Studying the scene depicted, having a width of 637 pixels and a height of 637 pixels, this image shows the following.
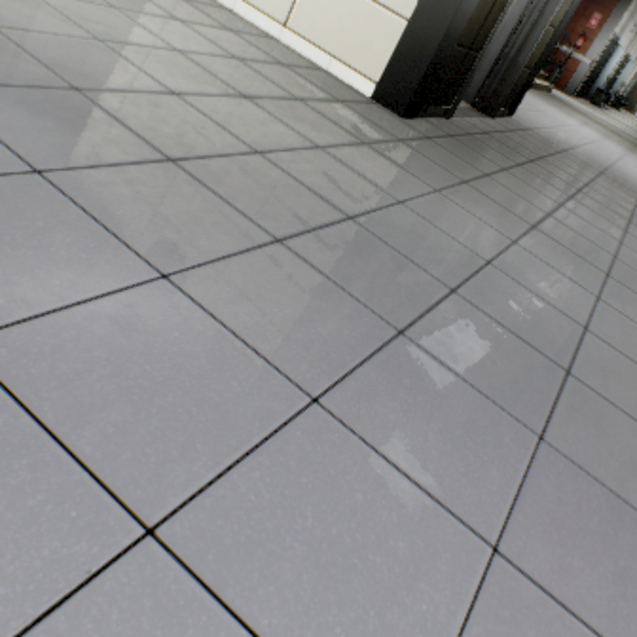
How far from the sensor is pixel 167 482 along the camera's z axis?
44.5 inches

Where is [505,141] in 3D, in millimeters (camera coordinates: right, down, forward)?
(1786, -1694, 5448)

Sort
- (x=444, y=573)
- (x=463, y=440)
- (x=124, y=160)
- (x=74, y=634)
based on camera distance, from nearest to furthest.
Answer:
(x=74, y=634)
(x=444, y=573)
(x=463, y=440)
(x=124, y=160)

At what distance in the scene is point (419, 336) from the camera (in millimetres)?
1882

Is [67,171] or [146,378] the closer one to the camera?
[146,378]

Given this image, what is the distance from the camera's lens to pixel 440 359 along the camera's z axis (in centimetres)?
183

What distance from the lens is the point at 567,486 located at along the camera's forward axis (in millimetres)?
1592

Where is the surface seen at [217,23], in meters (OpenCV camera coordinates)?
(-0.70, -2.07, 4.11)

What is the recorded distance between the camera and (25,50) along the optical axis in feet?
7.68

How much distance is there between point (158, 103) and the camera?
2485 millimetres

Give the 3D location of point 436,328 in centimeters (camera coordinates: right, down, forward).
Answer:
(39, 3, 197)

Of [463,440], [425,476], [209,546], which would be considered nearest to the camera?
[209,546]

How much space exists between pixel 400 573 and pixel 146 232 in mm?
1082

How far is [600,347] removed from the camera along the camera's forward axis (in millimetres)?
2421

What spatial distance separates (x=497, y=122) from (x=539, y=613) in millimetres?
5876

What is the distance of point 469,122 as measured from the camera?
17.8 feet

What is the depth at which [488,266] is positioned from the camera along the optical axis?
2614mm

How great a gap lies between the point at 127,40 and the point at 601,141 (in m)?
9.27

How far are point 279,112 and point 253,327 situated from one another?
1875 millimetres

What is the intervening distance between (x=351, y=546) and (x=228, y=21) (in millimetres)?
4153

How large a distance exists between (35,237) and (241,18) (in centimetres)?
385

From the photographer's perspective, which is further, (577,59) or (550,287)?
(577,59)

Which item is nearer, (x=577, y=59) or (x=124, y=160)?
(x=124, y=160)
